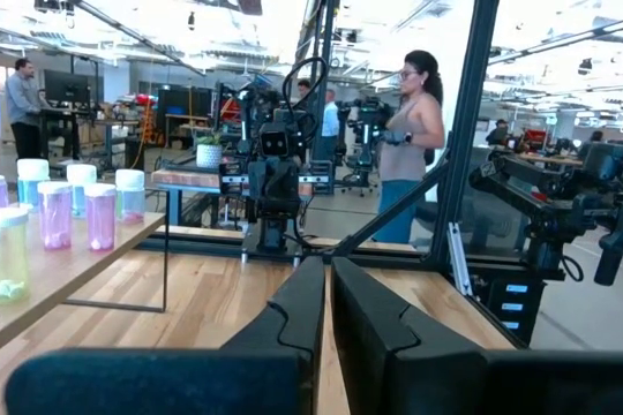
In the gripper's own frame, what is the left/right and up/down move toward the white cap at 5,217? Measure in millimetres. 200 left and 30 down
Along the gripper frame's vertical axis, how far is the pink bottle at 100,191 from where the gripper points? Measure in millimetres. 45 down
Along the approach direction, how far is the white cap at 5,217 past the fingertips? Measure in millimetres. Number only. 125
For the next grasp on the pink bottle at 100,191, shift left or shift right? left
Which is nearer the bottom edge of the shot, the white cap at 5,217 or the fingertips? the fingertips
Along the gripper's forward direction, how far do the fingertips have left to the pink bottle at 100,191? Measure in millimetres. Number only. 228
